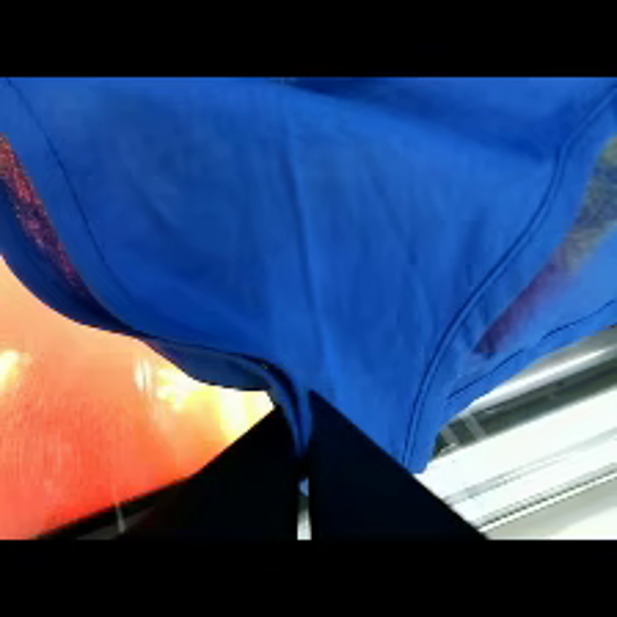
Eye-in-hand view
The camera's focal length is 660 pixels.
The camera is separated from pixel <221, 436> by 8.2 inches.
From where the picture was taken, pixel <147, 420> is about 7.9 inches away.
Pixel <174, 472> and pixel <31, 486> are 1.7 inches apart.
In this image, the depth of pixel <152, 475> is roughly 8.2 inches.
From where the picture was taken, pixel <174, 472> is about 8.3 inches away.
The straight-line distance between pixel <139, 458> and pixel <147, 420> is 0.6 inches.
